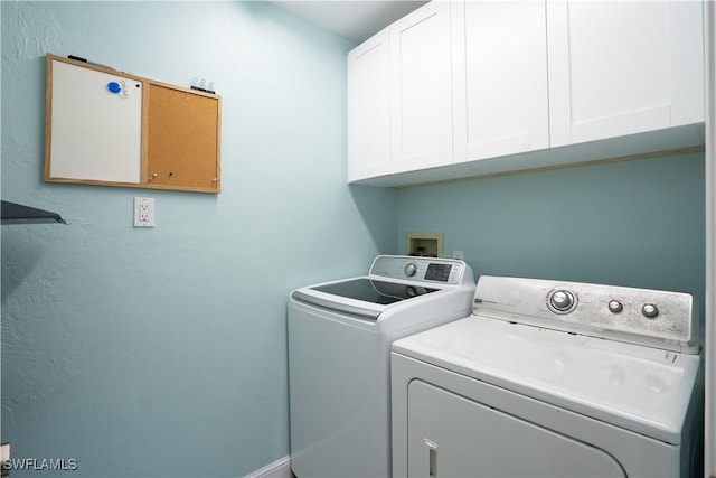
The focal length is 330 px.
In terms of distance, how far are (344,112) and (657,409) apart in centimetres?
190

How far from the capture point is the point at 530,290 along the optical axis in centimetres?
139

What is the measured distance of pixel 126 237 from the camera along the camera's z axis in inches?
53.1

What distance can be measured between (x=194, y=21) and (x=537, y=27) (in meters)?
1.45

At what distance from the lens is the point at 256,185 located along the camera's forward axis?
5.56 ft

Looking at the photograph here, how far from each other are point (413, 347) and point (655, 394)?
63cm

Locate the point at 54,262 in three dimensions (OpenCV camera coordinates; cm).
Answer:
(-112, 9, 121)

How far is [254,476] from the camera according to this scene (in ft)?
5.51

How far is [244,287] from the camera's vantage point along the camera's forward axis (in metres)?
1.66

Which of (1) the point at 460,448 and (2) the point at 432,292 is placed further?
(2) the point at 432,292

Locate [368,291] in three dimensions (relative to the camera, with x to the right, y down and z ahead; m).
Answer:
(0.06, 0.31, 1.96)

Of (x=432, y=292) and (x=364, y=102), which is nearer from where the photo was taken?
(x=432, y=292)

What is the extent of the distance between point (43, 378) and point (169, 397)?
449 mm

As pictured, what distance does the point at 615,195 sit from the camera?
4.73 ft

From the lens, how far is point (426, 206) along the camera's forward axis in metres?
2.19

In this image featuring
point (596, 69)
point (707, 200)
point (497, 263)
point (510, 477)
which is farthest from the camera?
point (497, 263)

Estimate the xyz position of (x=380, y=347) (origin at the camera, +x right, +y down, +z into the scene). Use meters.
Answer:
(0.08, 0.40, 1.22)

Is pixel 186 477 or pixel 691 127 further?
pixel 186 477

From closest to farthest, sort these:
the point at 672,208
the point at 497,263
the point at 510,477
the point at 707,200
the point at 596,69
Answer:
the point at 707,200 < the point at 510,477 < the point at 596,69 < the point at 672,208 < the point at 497,263

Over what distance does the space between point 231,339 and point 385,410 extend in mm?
841

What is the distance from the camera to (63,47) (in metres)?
1.22

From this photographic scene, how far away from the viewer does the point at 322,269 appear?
1.95 meters

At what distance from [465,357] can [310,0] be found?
185 centimetres
